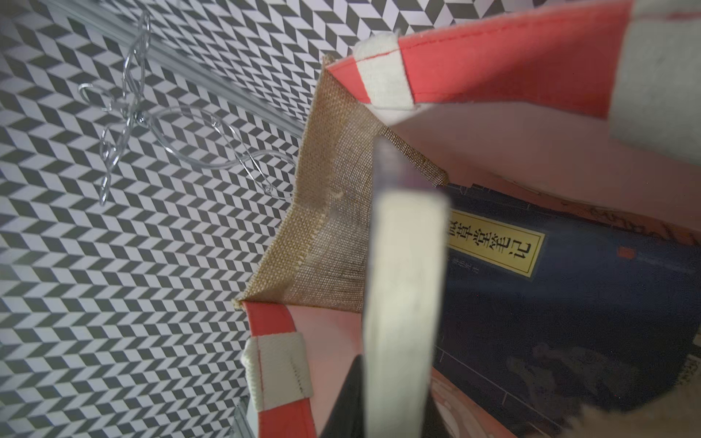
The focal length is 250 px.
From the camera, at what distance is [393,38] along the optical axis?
9.7 centimetres

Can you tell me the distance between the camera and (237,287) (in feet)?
2.067

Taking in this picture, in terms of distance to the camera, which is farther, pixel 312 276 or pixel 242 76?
pixel 242 76

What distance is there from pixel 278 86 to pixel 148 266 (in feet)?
1.439

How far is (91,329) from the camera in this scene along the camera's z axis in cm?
46.1

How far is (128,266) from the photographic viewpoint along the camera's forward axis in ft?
1.589

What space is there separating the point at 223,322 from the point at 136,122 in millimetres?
446

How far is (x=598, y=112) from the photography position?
0.268 feet

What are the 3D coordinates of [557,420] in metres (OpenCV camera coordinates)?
(0.131, 0.123, 0.166)

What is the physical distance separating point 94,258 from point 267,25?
49.3 cm

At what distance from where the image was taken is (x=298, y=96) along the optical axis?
51.6cm

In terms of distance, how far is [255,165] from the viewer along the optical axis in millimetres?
613

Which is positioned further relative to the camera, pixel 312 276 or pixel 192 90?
pixel 192 90

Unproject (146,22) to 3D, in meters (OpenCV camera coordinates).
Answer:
(-0.366, -0.323, 0.415)

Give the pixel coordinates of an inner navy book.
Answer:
(569, 303)

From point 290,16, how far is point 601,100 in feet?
1.213

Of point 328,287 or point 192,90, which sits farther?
point 192,90

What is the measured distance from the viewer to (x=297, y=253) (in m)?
0.158
